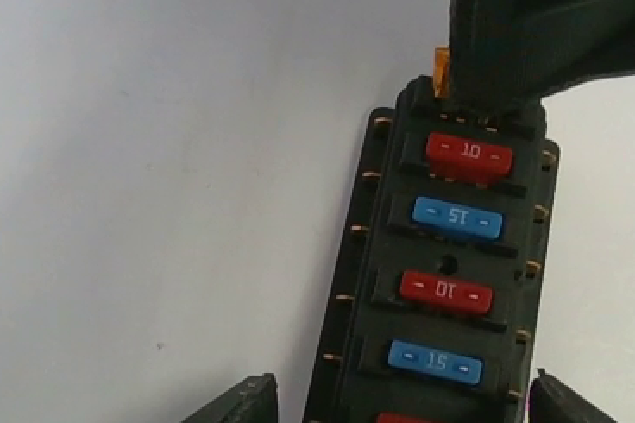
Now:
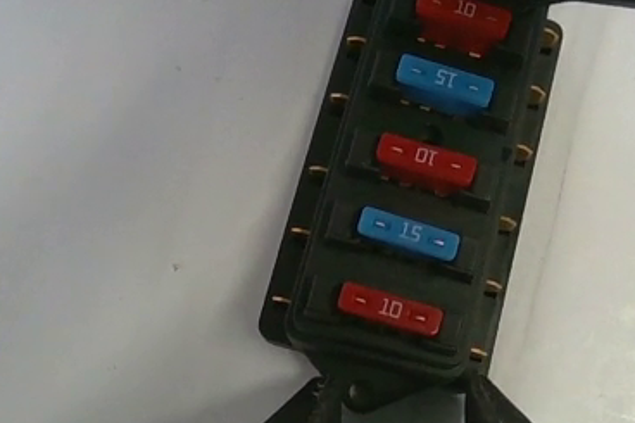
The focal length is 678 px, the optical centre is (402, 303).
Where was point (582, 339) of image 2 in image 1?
hidden
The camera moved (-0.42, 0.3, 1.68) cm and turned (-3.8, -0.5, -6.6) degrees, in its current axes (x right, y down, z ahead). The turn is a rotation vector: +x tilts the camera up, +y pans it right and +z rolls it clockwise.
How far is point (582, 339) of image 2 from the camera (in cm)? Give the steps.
Same point in image 1: hidden, so can't triangulate
Depth by eye ≈ 16.3 cm
